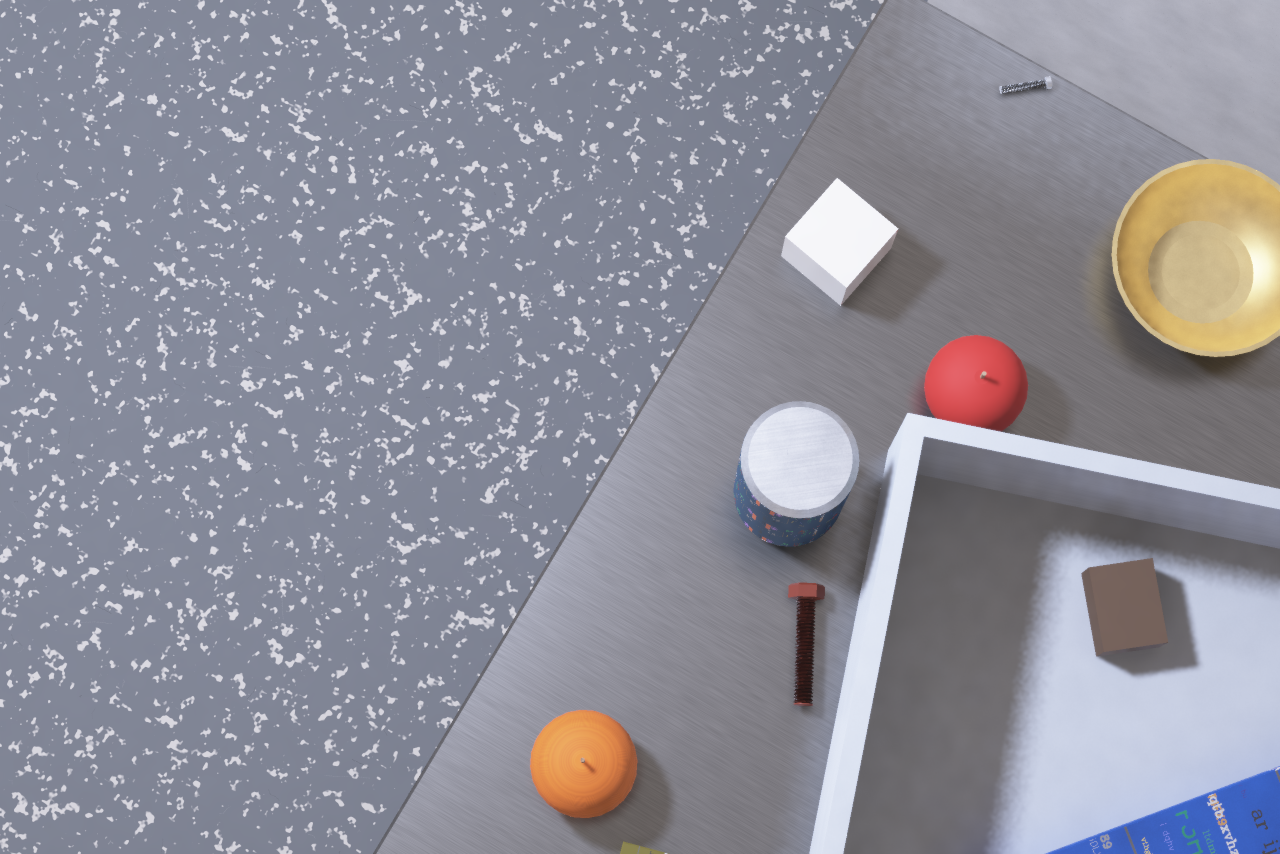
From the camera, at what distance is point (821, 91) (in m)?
2.364

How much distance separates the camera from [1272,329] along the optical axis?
159.6 cm

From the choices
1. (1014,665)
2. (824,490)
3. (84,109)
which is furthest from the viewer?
(84,109)

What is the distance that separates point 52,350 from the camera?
2.321 meters

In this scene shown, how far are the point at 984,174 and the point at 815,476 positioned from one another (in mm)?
267

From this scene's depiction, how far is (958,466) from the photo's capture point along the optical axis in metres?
1.559

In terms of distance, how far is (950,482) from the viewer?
1.608 m

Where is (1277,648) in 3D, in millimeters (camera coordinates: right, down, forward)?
(377, 131, 1590)

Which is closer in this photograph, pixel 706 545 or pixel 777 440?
pixel 777 440

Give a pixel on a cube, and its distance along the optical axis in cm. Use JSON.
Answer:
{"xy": [838, 241], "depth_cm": 159.0}

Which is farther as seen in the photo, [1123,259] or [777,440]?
[1123,259]

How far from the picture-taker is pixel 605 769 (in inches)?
60.06

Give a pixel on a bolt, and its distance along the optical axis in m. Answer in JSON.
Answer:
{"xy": [805, 638], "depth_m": 1.580}

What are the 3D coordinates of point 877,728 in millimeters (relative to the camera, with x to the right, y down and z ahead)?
(140, 177, 1582)

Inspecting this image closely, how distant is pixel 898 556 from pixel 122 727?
3.240 feet

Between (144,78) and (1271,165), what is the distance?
0.982 meters

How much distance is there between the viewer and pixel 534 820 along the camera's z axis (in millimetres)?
1575

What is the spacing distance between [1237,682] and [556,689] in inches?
15.83

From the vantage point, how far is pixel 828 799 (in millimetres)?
1494
